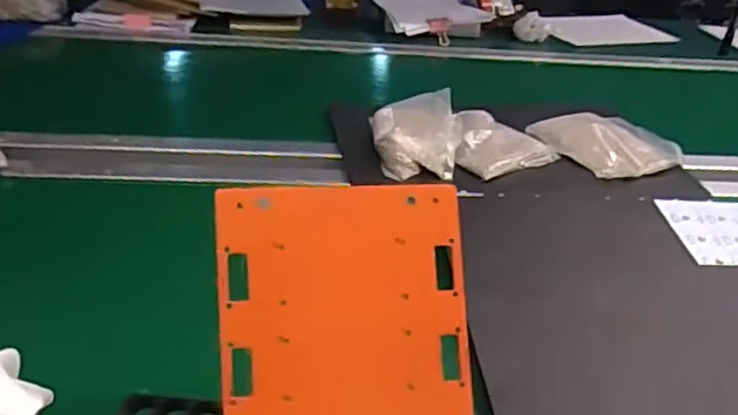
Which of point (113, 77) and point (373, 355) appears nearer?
point (373, 355)

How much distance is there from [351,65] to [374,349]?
979mm

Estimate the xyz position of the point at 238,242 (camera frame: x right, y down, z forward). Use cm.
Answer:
(-8.2, 2.2, 43.4)

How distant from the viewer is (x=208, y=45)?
1.328 meters

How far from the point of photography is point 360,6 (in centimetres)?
152.7

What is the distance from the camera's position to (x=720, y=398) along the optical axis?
631 mm

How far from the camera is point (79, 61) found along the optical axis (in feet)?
4.048

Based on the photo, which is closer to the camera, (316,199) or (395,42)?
(316,199)

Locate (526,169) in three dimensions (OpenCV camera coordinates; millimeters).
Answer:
(215, -51, 936)

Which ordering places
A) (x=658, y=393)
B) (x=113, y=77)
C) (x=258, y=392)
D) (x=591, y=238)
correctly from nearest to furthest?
(x=258, y=392), (x=658, y=393), (x=591, y=238), (x=113, y=77)

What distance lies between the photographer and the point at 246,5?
55.50 inches

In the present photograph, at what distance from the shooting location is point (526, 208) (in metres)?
0.826

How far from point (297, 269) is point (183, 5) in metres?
1.071

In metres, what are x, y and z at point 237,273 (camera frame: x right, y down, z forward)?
(-0.083, 0.042, 0.432)

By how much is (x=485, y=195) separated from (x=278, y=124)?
2.047 feet

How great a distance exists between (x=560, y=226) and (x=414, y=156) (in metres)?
0.211

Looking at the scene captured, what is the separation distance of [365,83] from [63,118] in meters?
0.549

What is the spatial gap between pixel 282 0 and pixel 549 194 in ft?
2.693

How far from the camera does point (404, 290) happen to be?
1.462 feet

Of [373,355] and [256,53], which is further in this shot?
[256,53]

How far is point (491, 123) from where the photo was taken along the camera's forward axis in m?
1.019

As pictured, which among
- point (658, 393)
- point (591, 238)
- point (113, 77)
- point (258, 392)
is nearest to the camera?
point (258, 392)

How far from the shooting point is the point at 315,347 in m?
0.433
